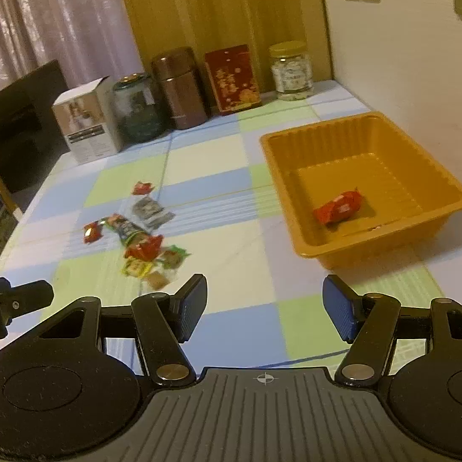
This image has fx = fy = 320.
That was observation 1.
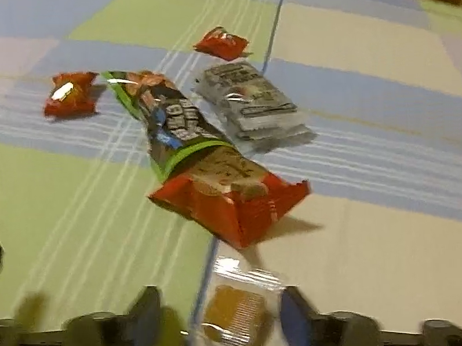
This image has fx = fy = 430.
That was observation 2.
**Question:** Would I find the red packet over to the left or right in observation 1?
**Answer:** Right.

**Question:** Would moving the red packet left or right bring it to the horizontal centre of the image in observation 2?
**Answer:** Right.

